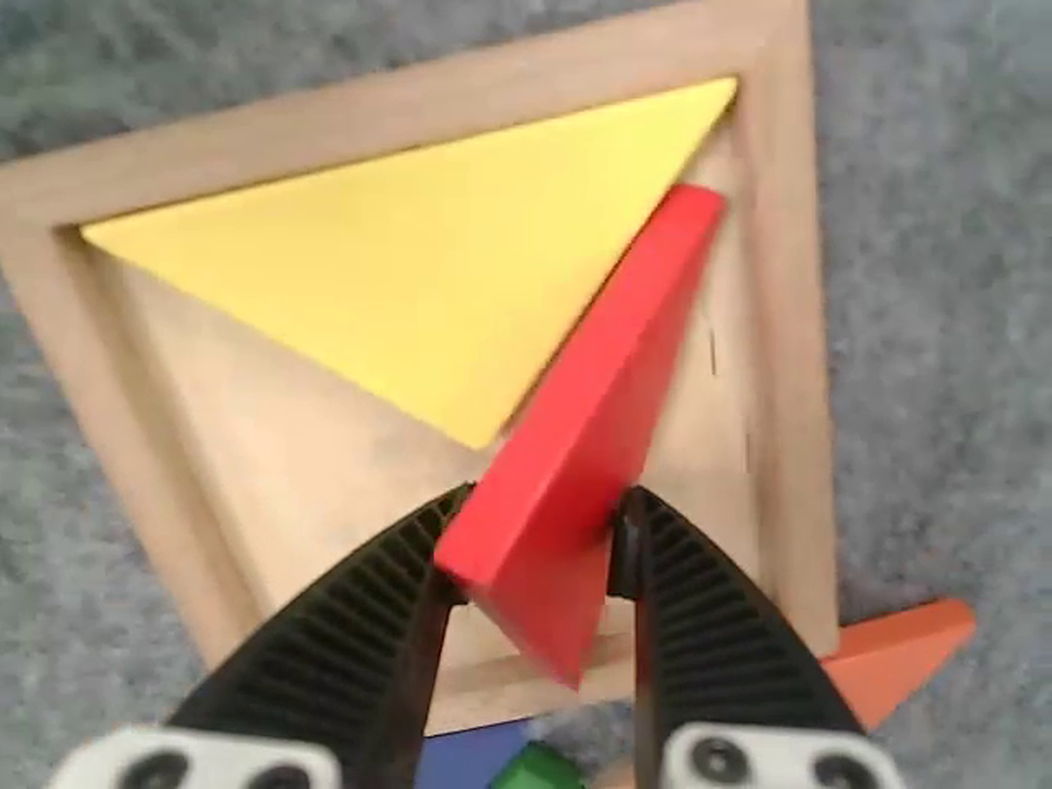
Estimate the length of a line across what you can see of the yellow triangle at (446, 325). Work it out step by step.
Physical size: about 5.0 cm
Opposite edges: (407, 152), (474, 446)
Size in pixels = sqrt((474 - 407)^2 + (446 - 152)^2) = 302 px
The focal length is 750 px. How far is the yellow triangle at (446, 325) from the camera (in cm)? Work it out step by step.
Distance = focal length * physical size / size in pixels = 750 * 5.0 / 302 = 12.4 cm
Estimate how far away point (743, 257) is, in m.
0.130
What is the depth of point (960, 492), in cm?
15.5
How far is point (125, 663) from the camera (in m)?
0.156
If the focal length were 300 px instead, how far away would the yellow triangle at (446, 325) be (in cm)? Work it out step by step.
Distance = focal length * physical size / size in pixels = 300 * 5.0 / 302 = 5.0 cm
